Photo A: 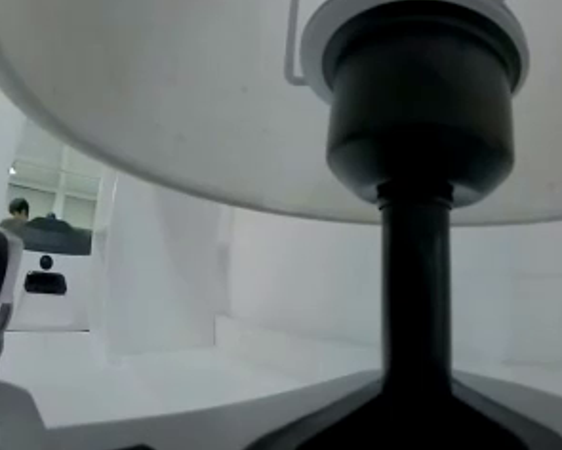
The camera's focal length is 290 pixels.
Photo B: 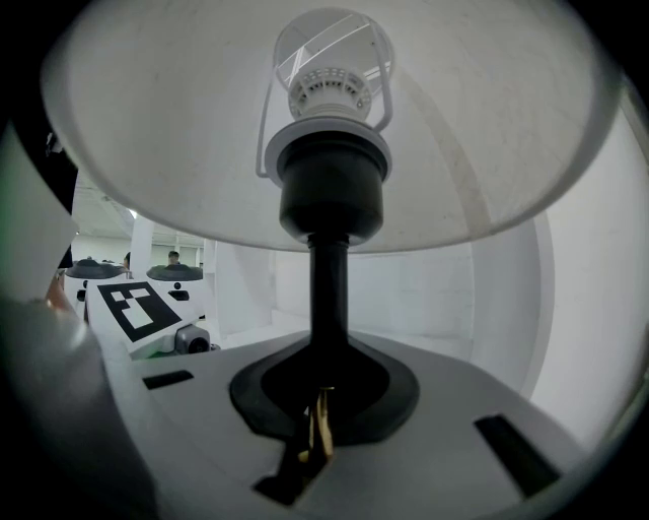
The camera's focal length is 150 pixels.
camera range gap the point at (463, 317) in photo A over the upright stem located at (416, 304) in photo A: 19 centimeters
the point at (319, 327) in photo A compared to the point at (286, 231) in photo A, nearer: the point at (319, 327) in photo A
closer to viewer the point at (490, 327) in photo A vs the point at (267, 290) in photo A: the point at (490, 327) in photo A
